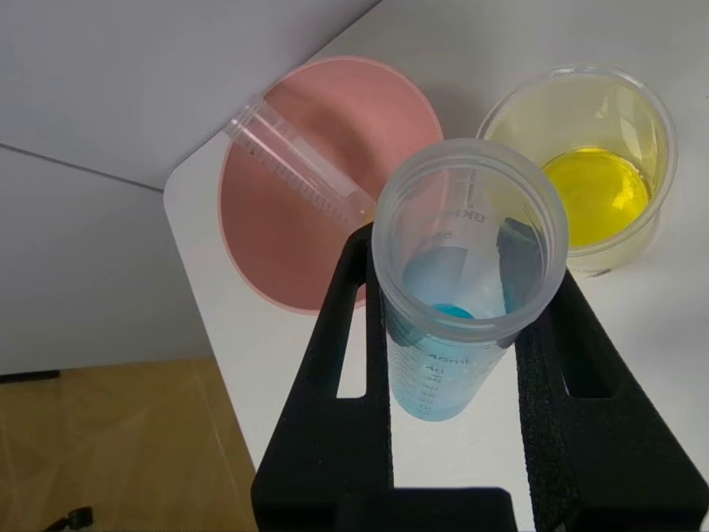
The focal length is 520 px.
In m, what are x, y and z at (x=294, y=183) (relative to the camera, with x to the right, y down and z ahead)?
(-0.036, -0.051, 0.323)

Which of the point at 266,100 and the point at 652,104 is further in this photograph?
the point at 266,100

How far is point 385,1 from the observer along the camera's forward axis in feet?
1.241

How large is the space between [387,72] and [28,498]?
2022 mm

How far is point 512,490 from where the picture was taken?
0.996 ft

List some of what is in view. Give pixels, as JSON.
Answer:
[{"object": "empty clear tube", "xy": [298, 171]}]

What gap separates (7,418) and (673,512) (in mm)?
2222

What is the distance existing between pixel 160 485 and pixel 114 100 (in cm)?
137.7

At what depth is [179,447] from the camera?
4.778 feet

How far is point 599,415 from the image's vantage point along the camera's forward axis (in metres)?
0.072

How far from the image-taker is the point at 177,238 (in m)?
0.453

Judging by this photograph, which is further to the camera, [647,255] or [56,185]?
[56,185]

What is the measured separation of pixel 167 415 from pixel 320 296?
4.378 ft

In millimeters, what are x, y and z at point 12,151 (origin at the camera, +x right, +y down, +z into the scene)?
(-235, -80, 374)

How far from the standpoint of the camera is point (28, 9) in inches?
11.38

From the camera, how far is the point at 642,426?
7.0 centimetres

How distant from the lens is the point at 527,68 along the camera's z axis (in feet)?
1.057

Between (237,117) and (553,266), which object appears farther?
(237,117)
